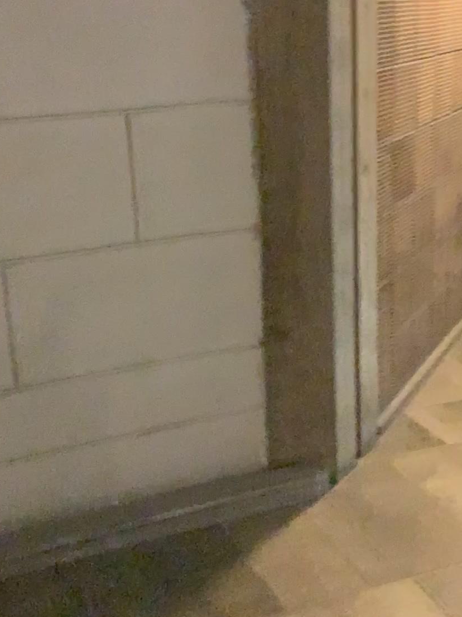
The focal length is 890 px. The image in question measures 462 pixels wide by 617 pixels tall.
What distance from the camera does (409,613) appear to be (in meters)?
2.34

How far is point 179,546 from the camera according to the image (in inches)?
105

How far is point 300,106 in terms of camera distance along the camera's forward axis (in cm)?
263

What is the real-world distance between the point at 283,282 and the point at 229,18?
83 centimetres

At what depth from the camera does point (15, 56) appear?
7.86 feet

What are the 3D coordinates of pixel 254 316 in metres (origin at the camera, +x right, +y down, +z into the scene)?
(0.08, 0.02, 2.89)

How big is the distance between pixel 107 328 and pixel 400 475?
3.61ft

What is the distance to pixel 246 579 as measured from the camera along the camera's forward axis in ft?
8.22

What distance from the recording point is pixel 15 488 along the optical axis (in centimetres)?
277

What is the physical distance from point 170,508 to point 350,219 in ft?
3.51

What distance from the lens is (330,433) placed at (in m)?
2.96

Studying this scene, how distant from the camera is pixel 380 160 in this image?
3.01 metres

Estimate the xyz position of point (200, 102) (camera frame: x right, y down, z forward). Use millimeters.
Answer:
(-92, -615, 2627)

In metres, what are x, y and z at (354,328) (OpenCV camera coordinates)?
(0.41, 0.07, 2.95)

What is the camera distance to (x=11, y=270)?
2.57 meters

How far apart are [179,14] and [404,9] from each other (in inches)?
39.3
